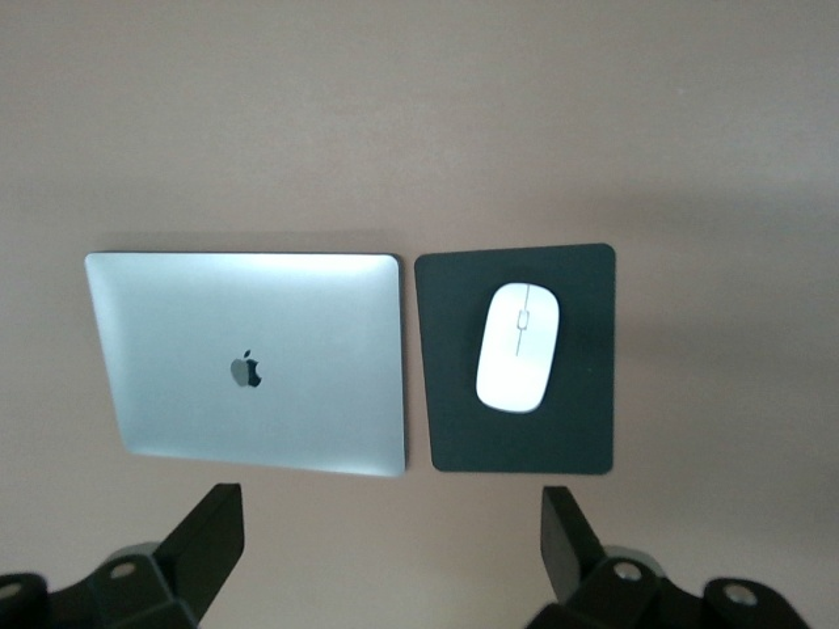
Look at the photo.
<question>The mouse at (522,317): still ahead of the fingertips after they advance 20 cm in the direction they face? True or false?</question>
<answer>true</answer>
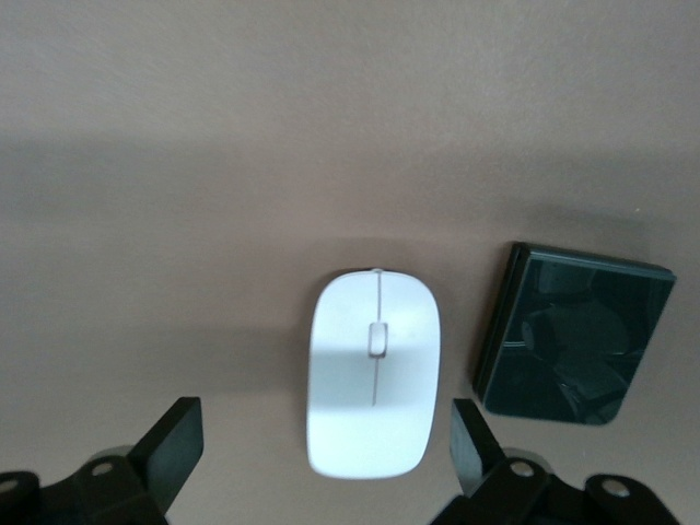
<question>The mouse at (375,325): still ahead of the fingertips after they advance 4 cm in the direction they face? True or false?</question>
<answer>false</answer>
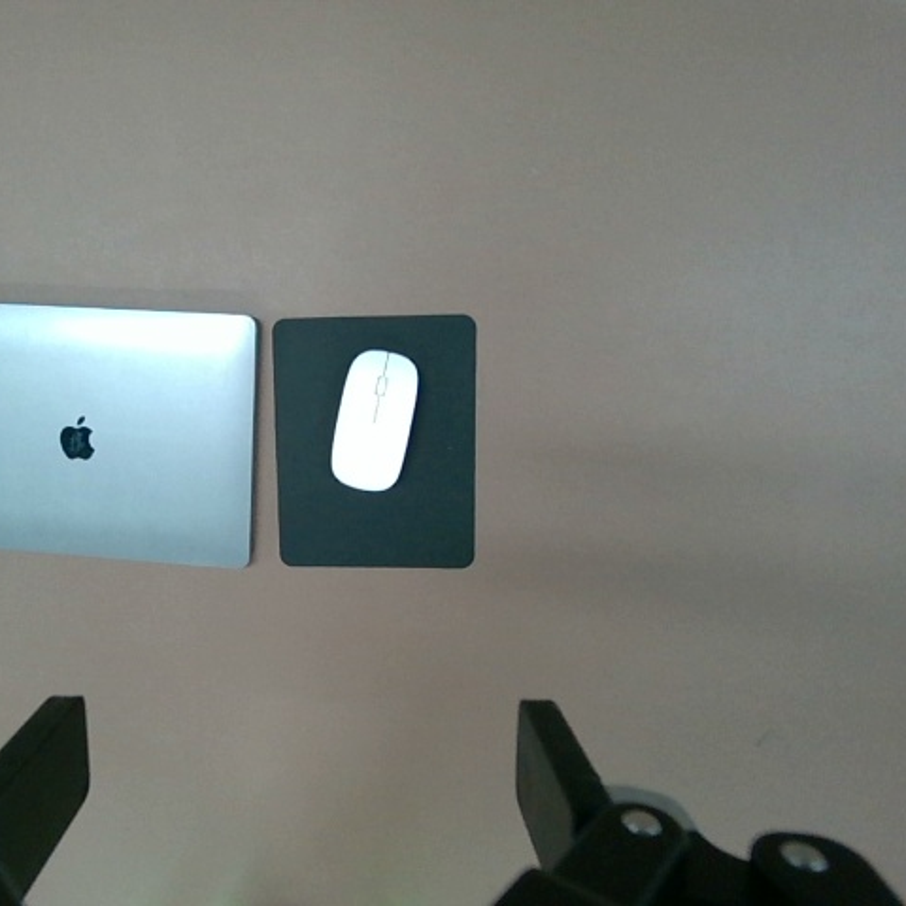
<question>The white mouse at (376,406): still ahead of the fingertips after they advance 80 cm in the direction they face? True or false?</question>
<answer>false</answer>
